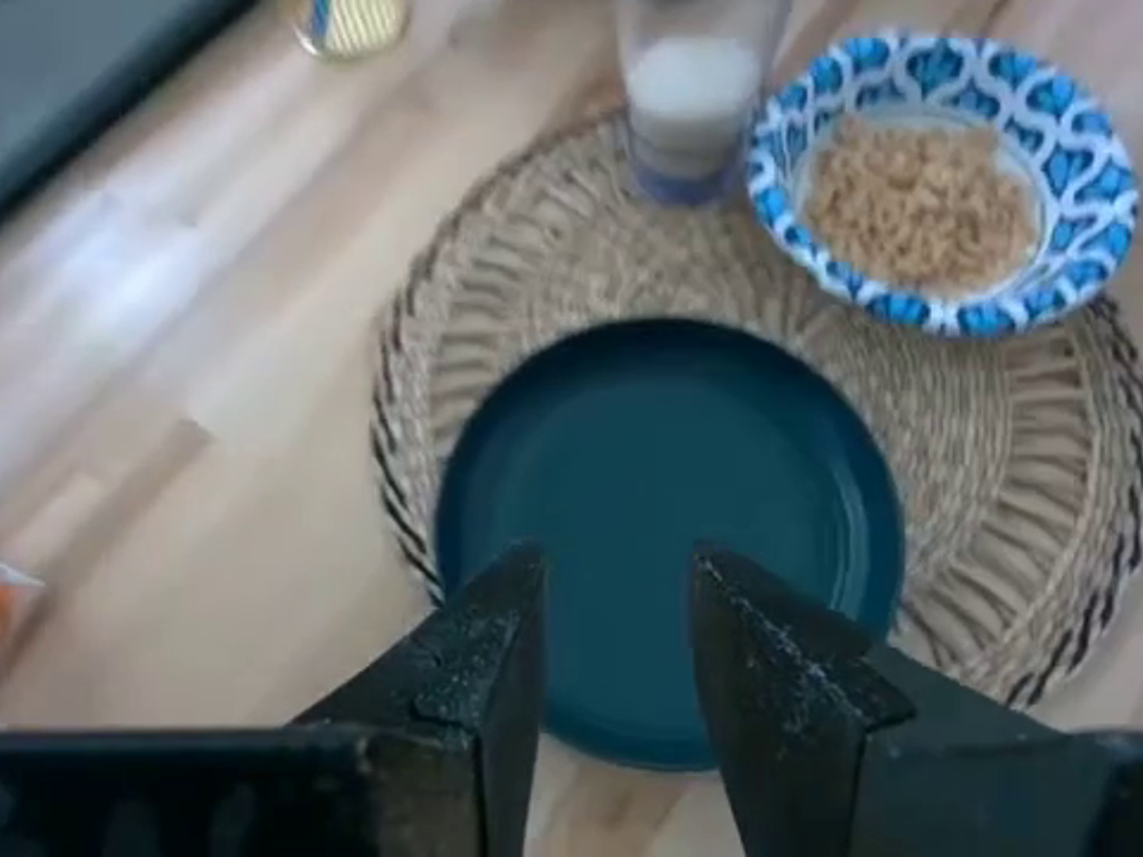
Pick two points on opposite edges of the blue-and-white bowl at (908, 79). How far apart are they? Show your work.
Real span ≈ 18.1 cm
Edges: (752, 144), (1135, 221)
Span in pixels = sqrt((1135 - 752)^2 + (221 - 144)^2) = 391 px
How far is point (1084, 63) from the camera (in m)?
0.460
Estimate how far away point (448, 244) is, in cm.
43.0
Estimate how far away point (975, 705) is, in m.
0.062
